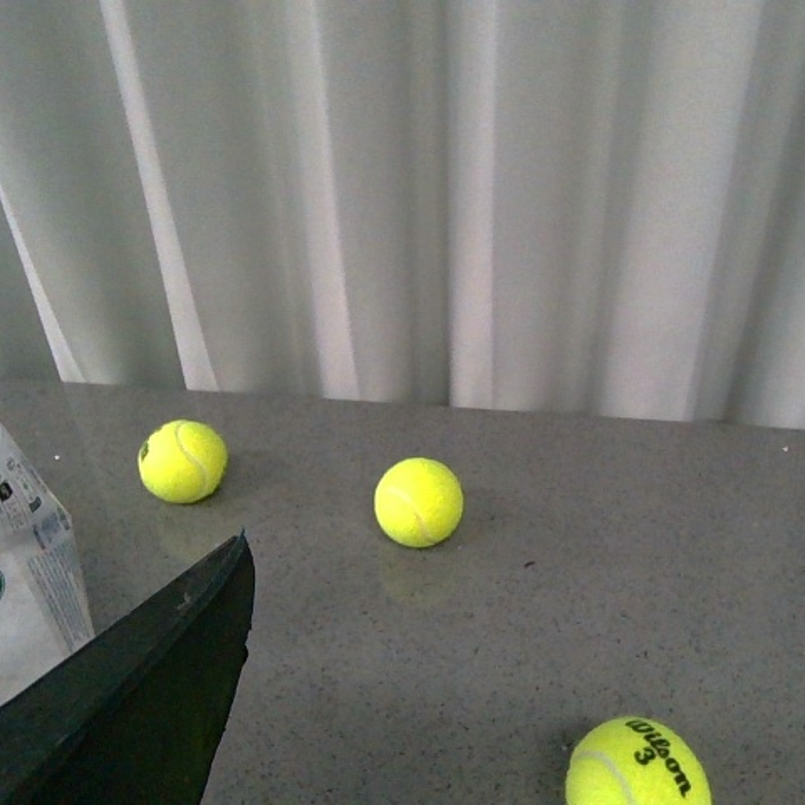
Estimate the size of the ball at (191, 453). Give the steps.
True span ~ 6.9 cm
Endpoints: (152, 493), (214, 431)
Span in the image = sqrt((214 - 152)**2 + (493 - 431)**2) = 88 px
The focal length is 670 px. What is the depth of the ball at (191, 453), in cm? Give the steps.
Depth = focal length * true span / span in the image = 670 * 6.9 / 88 = 52.5 cm
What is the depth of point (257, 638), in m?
0.44
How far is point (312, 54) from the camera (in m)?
0.54
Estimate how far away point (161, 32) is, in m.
0.55
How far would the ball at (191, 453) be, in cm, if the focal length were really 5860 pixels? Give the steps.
Depth = focal length * true span / span in the image = 5860 * 6.9 / 88 = 459.5 cm
